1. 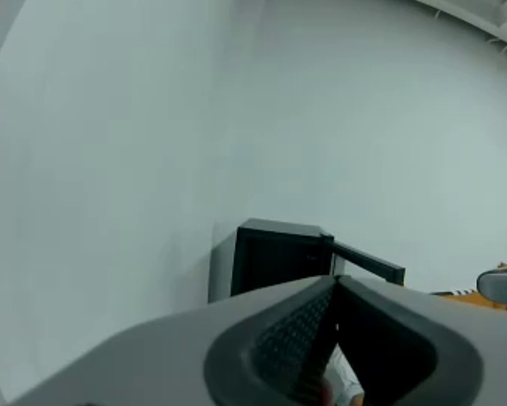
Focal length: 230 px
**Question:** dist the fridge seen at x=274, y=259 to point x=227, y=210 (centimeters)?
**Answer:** 42.2

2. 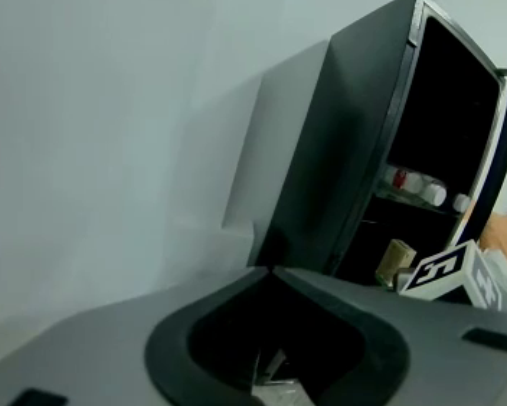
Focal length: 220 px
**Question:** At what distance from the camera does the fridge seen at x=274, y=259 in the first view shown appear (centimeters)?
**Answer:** 100.2

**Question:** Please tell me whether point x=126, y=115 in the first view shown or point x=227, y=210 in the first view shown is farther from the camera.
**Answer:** point x=227, y=210 in the first view shown

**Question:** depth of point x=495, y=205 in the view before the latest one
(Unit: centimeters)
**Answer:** 103.3

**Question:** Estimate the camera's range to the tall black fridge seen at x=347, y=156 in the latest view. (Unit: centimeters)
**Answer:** 38.8

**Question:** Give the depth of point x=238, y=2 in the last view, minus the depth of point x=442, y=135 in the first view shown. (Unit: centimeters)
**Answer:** -67.9

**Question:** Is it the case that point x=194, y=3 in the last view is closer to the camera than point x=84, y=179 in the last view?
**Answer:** Yes.

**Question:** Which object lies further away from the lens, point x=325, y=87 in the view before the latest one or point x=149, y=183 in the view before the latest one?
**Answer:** point x=325, y=87 in the view before the latest one

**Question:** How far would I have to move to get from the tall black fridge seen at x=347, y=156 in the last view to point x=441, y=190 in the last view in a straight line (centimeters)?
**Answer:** 24.7

